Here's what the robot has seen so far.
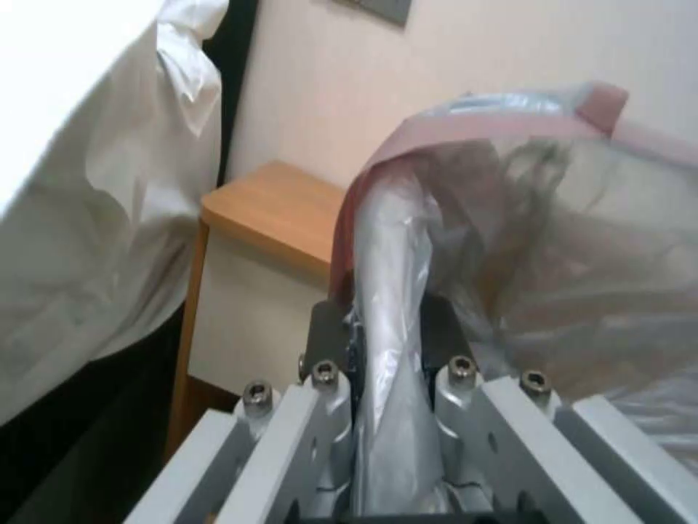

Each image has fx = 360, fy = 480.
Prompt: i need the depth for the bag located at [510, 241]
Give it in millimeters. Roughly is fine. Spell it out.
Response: one hundred fifty-two millimetres

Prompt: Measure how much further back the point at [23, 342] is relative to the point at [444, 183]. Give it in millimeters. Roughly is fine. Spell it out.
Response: seventy-three millimetres

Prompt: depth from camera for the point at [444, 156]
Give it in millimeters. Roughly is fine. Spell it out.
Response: one hundred twenty-seven millimetres

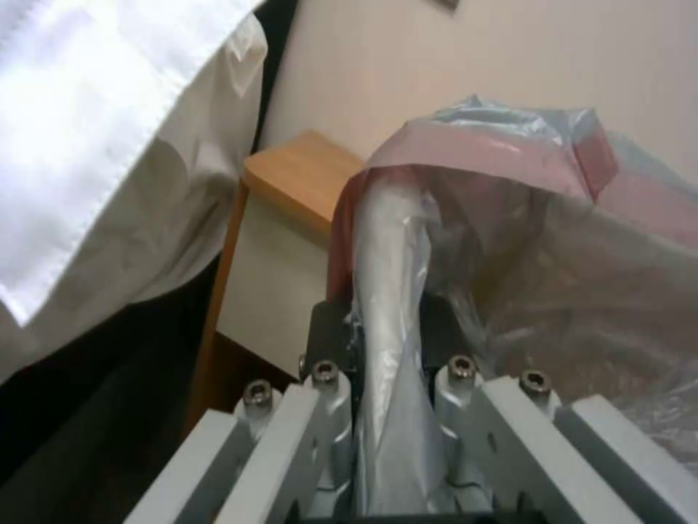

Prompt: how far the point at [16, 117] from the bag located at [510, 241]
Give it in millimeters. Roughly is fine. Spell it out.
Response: one hundred fifty millimetres

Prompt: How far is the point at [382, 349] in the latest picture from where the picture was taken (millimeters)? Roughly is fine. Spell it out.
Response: ninety-nine millimetres

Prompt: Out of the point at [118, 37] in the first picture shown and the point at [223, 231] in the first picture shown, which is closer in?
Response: the point at [118, 37] in the first picture shown

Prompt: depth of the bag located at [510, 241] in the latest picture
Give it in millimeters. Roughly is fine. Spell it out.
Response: one hundred forty millimetres

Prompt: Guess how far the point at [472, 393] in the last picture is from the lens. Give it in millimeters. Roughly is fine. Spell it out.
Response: eighty-five millimetres

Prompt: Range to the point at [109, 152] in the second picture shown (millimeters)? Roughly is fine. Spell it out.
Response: seventy-five millimetres

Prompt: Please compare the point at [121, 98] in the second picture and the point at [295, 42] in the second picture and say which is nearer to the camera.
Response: the point at [121, 98] in the second picture

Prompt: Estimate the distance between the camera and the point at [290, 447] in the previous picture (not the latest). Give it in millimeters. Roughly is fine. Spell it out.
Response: seventy-four millimetres

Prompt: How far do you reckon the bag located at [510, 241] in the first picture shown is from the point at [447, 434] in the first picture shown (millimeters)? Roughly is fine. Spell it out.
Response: eighty-six millimetres

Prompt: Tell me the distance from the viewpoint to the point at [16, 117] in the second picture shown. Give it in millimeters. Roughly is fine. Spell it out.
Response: seventy-two millimetres

